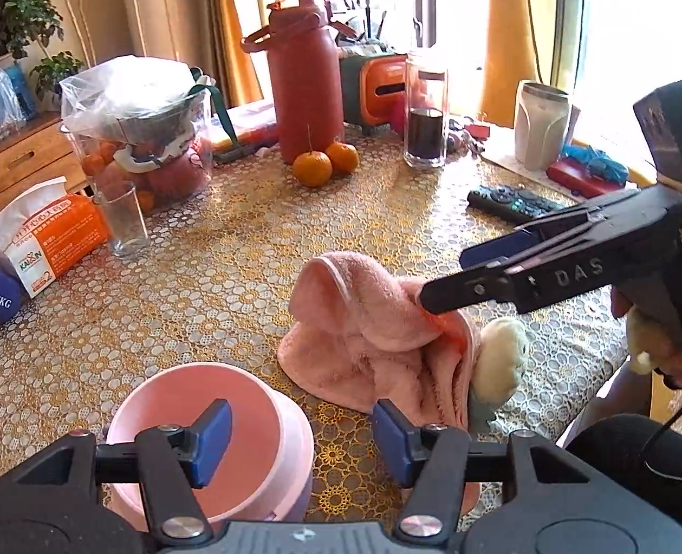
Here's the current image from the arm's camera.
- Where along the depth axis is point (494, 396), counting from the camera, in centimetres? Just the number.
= 22.1
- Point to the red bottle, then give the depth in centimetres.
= (305, 75), 50.1 centimetres
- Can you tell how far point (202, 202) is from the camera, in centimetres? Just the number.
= 51.7
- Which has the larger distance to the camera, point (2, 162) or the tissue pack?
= point (2, 162)
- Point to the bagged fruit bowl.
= (145, 129)
